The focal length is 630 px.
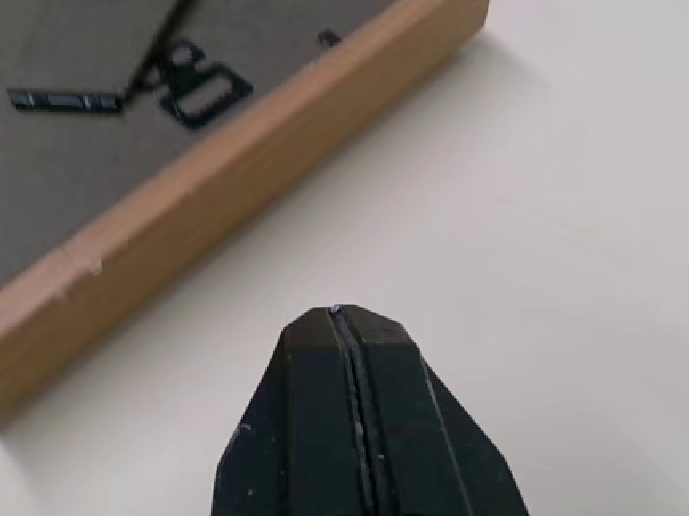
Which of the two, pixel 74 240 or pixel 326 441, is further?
pixel 74 240

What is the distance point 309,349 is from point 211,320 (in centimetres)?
8.3

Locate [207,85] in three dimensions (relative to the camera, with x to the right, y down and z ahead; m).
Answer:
(-0.037, -0.046, 0.167)

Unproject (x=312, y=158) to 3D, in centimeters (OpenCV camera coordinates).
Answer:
(-0.9, -2.7, 17.5)

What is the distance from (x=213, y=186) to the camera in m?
0.150

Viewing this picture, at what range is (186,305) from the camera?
154 millimetres

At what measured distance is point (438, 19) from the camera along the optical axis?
0.602 feet

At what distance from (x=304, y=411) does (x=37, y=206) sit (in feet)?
0.354

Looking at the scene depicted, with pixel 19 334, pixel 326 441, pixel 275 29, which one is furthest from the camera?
pixel 275 29

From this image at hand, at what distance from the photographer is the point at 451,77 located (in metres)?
0.198

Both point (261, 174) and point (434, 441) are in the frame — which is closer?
point (434, 441)

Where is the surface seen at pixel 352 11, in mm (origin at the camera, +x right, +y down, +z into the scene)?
(2, -70, 182)

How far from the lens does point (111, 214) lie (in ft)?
0.463

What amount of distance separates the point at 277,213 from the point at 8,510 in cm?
9.6

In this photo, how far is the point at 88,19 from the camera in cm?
18.2

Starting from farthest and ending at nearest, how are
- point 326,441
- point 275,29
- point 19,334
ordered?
point 275,29
point 19,334
point 326,441

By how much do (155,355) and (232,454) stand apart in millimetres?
89

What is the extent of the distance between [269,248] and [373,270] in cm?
2.7

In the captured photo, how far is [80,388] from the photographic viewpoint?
0.143 meters

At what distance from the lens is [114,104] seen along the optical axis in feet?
0.531

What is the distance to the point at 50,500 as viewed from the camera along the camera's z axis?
0.431 feet

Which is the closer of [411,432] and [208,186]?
[411,432]

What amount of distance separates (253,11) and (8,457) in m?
0.136
